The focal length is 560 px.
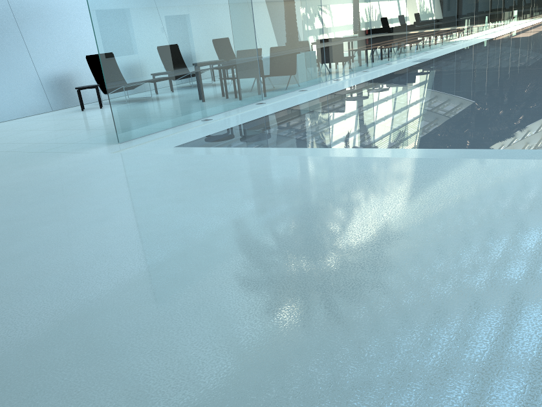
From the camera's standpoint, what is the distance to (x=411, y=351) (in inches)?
89.5

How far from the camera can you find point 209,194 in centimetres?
509

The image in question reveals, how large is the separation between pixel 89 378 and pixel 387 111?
7.22m

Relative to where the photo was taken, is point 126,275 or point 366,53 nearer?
point 126,275

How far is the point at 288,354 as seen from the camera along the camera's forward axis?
2356 millimetres

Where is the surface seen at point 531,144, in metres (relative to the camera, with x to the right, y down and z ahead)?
(2.58, -0.57, 5.73)

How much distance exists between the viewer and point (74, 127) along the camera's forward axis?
35.8ft

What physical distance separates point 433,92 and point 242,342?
8.64 meters

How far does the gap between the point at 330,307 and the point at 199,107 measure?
762cm

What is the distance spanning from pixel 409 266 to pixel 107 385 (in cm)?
171

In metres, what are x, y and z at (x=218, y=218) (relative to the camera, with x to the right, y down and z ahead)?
(-0.40, 0.12, 4.37)

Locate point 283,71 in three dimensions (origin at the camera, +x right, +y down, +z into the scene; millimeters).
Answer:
(262, -2672, 12168)

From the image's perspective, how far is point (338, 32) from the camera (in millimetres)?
14224

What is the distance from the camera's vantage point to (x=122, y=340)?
2.65 m

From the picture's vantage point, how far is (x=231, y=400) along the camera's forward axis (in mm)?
2079

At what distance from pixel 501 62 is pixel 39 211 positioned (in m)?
12.1

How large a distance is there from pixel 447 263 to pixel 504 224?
0.72m

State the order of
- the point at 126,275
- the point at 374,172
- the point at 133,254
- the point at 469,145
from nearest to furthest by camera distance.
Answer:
1. the point at 126,275
2. the point at 133,254
3. the point at 374,172
4. the point at 469,145

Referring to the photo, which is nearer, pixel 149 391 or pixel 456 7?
pixel 149 391

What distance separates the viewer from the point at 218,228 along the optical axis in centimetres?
414

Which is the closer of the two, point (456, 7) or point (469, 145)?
point (469, 145)

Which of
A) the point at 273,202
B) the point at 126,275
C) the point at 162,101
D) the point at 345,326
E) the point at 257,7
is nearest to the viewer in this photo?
the point at 345,326

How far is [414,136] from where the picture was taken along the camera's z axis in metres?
6.78
